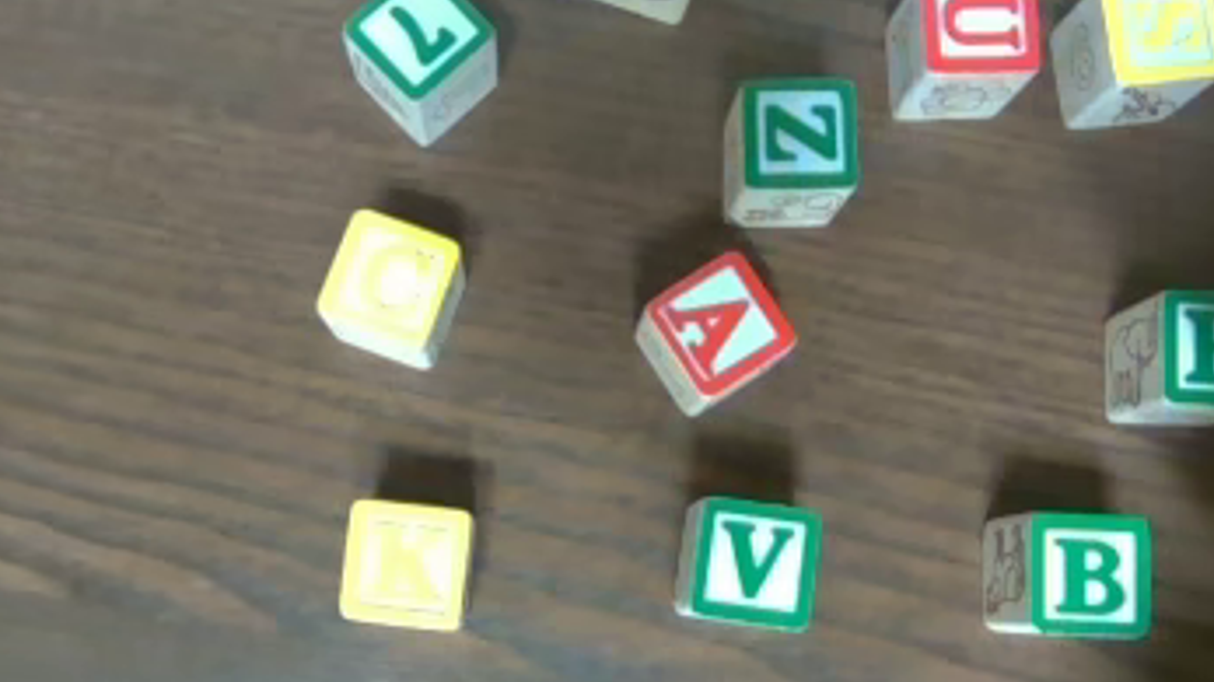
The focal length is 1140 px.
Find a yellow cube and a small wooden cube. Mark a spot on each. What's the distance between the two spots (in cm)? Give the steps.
Yellow cube: at (397, 285), depth ≈ 29.1 cm
Small wooden cube: at (418, 36), depth ≈ 29.7 cm
Gap in the image plane ≈ 6.7 cm
Depth gap = 29.7 - 29.1 = 0.6 cm
Total distance = √(gap in the image plane² + depth gap²) = √(6.7² + 0.6²) = 6.7 cm
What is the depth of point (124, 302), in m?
0.323
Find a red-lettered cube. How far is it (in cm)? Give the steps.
Pixel: (715, 337)
Edges: (679, 283), (745, 382)
Size in the image = √((745 - 679)² + (382 - 283)²) = 119 px
Real size ≈ 3.0 cm
Depth = focal length · real size / size in the image = 1140 · 3.0 / 119 = 28.7 cm
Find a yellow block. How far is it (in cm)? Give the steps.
Pixel: (404, 592)
Edges: (347, 559), (466, 572)
Size in the image = √((466 - 347)² + (572 - 559)²) = 120 px
Real size ≈ 3.0 cm
Depth = focal length · real size / size in the image = 1140 · 3.0 / 120 = 28.5 cm
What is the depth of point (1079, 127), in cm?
32.3
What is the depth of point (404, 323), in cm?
29.1
